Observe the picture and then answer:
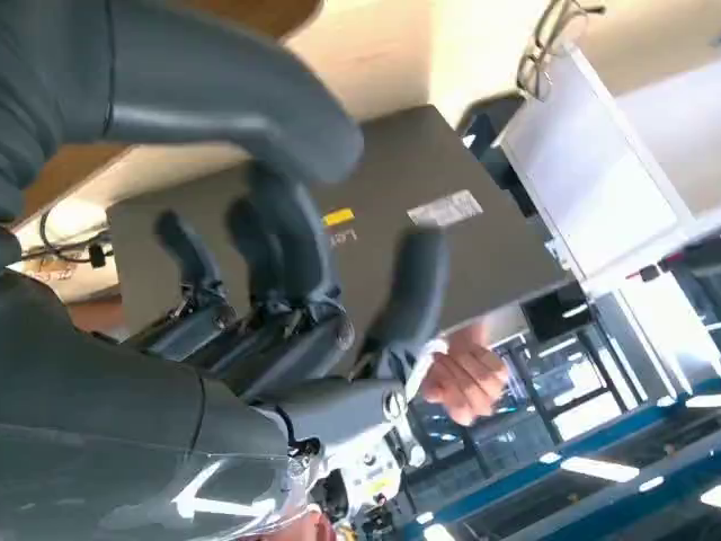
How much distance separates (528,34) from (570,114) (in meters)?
0.112

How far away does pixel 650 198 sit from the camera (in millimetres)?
508

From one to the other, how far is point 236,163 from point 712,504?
4164 mm

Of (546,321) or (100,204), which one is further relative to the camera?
(546,321)

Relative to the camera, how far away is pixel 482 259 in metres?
0.425

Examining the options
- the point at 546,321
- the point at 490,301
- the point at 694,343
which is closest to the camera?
the point at 490,301

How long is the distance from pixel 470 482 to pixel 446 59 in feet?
18.126

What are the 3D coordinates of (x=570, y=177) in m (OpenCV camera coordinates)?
(0.262, -0.116, 0.610)

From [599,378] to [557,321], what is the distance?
2.993 metres

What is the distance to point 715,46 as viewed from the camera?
745mm

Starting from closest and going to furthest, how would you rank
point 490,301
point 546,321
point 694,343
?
1. point 490,301
2. point 546,321
3. point 694,343

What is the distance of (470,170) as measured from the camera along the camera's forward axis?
48.2 cm

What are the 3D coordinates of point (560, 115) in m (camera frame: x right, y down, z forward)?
(0.238, -0.185, 0.583)

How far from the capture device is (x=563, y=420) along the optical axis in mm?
5367

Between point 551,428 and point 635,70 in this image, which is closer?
point 635,70

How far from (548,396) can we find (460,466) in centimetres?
124.1

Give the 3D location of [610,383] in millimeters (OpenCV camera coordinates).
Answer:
(2771, 1260, 5406)

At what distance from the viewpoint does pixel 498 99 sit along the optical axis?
600 millimetres

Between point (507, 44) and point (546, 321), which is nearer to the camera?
point (507, 44)

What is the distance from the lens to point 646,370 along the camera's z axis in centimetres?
537.9

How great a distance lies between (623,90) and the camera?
752 mm

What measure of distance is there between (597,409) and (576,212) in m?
5.530

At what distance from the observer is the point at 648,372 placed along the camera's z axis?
537.3 centimetres
